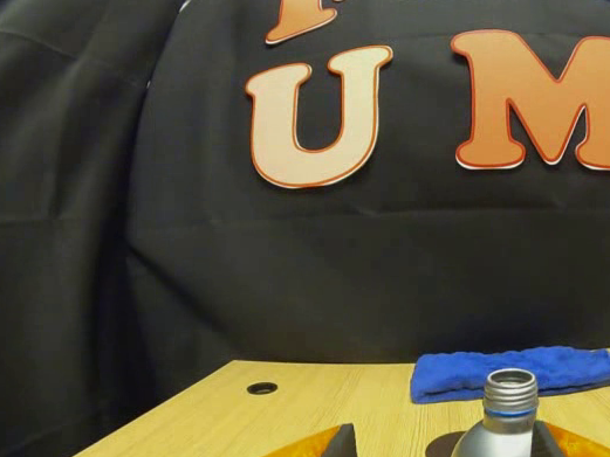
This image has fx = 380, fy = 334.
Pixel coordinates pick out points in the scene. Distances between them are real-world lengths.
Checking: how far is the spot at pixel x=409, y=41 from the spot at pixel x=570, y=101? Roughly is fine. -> Approximately 13 inches.
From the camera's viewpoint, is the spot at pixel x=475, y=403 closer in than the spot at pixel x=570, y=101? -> yep
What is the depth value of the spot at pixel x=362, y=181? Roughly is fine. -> I'd say 25 inches.
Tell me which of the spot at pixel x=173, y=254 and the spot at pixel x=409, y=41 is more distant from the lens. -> The spot at pixel x=173, y=254 is the more distant one.
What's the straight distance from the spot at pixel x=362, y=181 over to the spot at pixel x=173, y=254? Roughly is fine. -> About 17 inches.
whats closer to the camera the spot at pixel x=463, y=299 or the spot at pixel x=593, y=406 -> I'd say the spot at pixel x=593, y=406.
